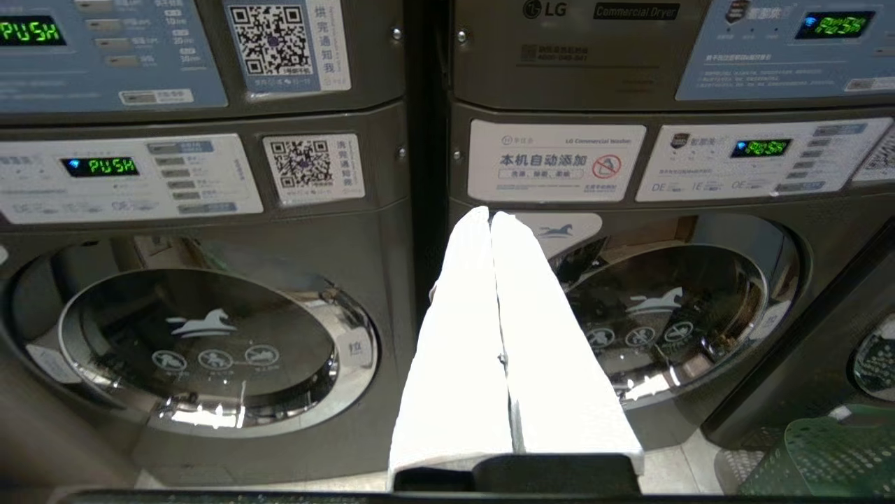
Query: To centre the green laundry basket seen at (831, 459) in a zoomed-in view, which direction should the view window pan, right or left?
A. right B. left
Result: A
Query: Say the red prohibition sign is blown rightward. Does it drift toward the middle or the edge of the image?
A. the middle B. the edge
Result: B
